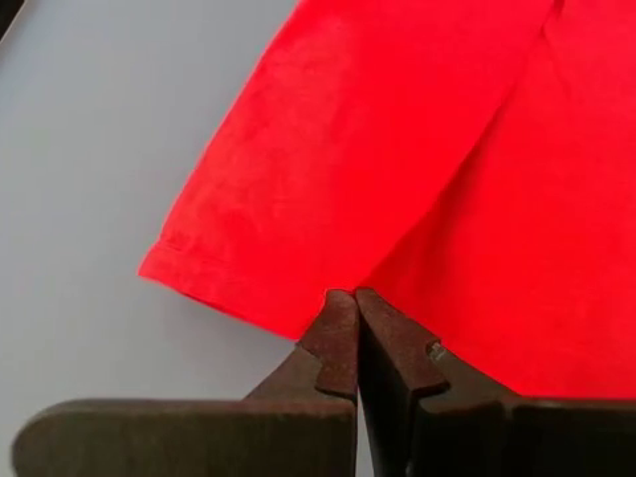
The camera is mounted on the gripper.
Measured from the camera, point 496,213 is 0.18 metres away.
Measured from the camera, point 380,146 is 0.19 metres away.
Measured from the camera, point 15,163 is 0.26 metres away.
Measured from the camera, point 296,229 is 0.18 metres away.
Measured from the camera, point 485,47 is 0.20 metres away.
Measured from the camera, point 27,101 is 0.28 metres away.
